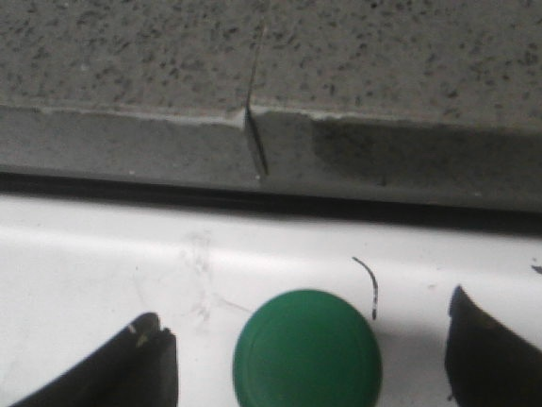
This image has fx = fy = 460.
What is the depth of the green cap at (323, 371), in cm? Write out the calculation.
Real span ≈ 3.8 cm
Edges: (233, 371), (382, 371)
Span in the image = 382 − 233 = 149 px
Distance = focal length × real span ÷ span in the image = 460 × 3.8 ÷ 149 = 11.7 cm
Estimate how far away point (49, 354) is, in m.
0.198
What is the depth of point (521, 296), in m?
0.194
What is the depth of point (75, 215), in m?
0.221
